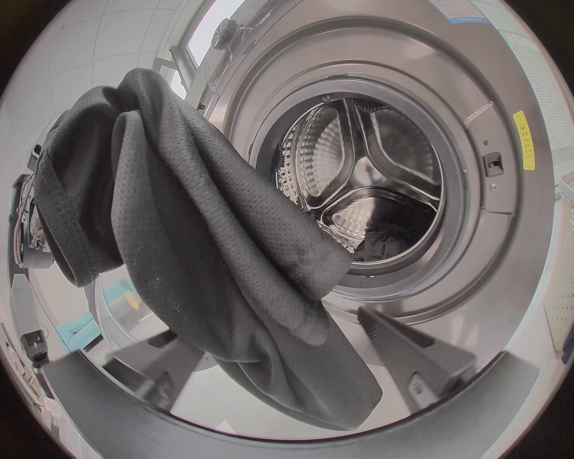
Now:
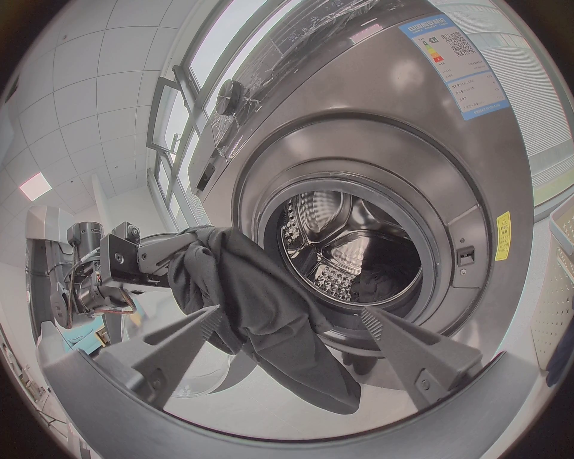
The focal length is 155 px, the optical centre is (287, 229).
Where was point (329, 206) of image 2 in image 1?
[330, 163]
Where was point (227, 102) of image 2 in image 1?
[222, 36]
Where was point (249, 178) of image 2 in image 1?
[240, 108]
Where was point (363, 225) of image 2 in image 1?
[368, 185]
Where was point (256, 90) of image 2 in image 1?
[251, 19]
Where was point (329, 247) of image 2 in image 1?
[329, 212]
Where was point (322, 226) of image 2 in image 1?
[322, 189]
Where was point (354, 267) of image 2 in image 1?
[357, 235]
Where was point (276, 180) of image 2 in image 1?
[269, 101]
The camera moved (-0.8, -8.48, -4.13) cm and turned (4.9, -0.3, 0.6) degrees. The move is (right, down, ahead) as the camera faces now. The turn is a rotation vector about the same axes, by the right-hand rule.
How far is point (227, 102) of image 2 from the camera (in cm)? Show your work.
Same point in image 1: (222, 36)
Lens distortion: too large to triangulate
Estimated depth ≈ 18.2 cm
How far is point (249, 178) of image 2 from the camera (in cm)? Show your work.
Same point in image 1: (240, 108)
Lens distortion: too large to triangulate
Estimated depth ≈ 25.9 cm
